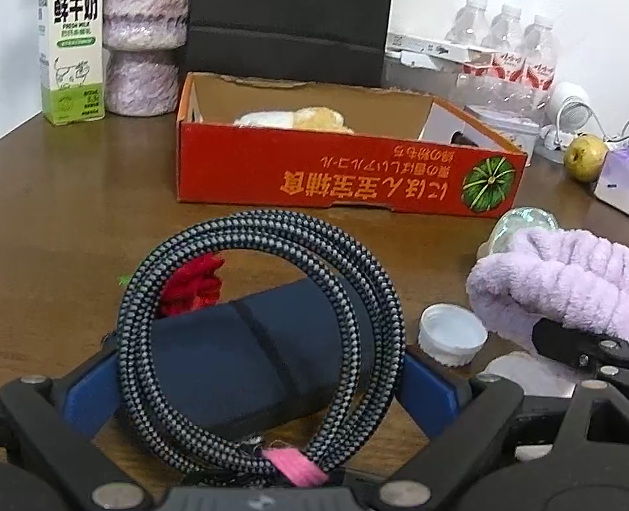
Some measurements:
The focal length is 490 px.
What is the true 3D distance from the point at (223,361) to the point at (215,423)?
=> 3.0 centimetres.
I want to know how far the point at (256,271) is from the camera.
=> 33.2 centimetres.
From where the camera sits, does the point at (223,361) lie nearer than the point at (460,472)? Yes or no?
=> No.
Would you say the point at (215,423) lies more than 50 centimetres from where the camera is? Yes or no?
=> No.
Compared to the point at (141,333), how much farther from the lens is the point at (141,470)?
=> 5.1 centimetres.
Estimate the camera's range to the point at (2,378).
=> 20.8 centimetres.
